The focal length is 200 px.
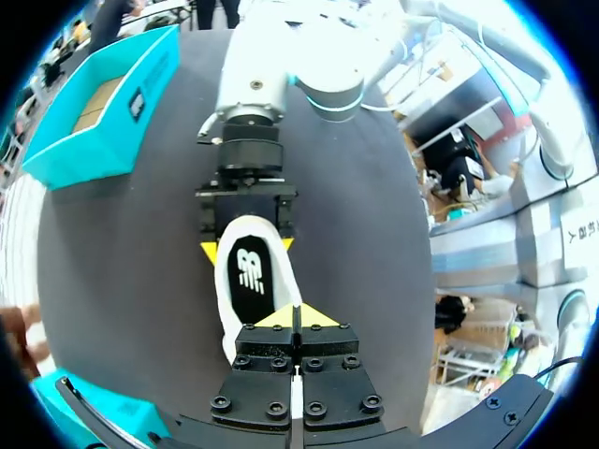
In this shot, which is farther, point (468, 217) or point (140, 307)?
point (468, 217)

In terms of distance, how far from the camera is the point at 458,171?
50.41 inches

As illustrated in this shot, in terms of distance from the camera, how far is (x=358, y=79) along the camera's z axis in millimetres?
203

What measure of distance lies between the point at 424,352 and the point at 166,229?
2.016 feet

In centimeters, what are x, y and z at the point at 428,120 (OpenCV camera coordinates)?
(123.3, -103.1, 136.1)

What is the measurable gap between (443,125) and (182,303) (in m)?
2.175

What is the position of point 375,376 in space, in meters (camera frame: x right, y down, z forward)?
(0.161, 0.304, 0.302)

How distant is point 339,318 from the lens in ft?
1.011

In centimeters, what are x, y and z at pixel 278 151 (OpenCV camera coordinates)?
(-1.9, -7.5, 18.0)

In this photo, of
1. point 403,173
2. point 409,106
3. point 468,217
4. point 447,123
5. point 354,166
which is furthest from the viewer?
point 409,106

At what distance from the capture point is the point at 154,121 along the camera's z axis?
0.917ft

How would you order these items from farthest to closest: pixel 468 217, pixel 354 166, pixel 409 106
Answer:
pixel 409 106 > pixel 468 217 > pixel 354 166

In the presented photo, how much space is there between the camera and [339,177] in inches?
14.56

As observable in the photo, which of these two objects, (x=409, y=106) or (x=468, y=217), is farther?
(x=409, y=106)

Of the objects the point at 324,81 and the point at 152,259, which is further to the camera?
the point at 152,259

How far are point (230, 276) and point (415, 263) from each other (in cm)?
38.1

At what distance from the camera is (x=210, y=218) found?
0.764 ft

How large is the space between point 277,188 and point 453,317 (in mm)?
1879

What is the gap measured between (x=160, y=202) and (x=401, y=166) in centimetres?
52.9

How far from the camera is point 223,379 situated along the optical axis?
22.7 centimetres

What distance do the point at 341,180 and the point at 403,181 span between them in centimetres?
19.1

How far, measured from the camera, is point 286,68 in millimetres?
204

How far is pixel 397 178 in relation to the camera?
16.73 inches
